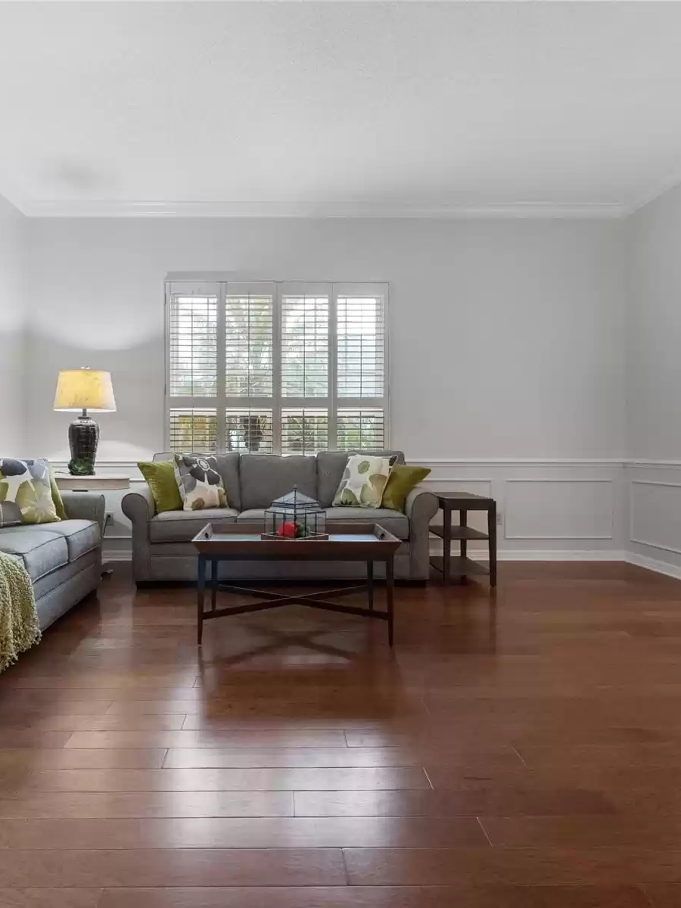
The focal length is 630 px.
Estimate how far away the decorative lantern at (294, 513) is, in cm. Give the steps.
Opposite edges: (264, 513), (325, 513)
True size ~ 31.0 cm
Size in pixels = 325 - 264 = 61 px
Distance = focal length * true size / size in pixels = 630 * 31.0 / 61 = 320.2 cm
